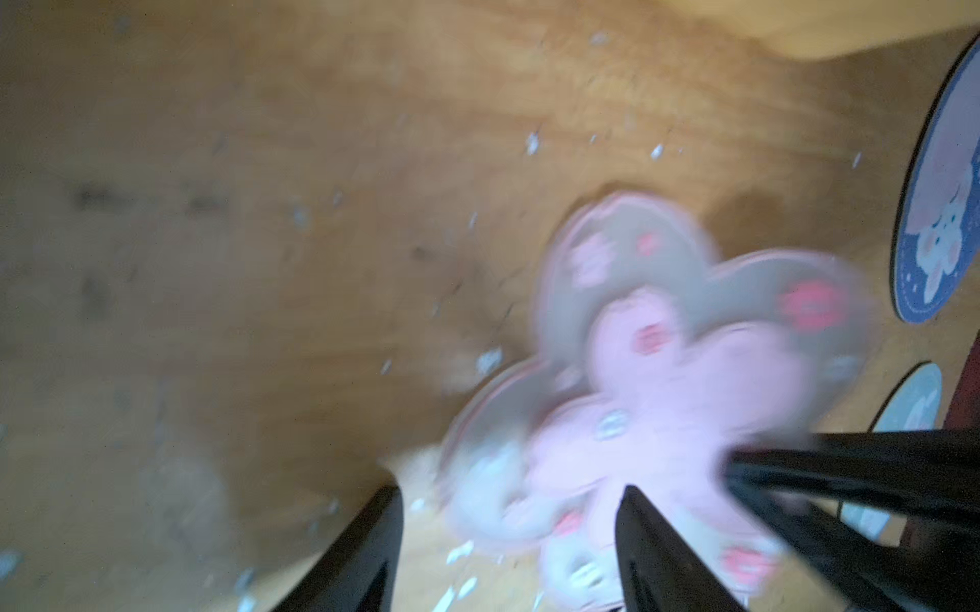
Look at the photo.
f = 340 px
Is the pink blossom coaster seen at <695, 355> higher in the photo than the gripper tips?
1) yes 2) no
1)
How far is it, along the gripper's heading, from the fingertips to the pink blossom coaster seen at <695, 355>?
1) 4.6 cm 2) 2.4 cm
1)
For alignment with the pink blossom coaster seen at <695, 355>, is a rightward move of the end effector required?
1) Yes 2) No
1)
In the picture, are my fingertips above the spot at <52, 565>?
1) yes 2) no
1)
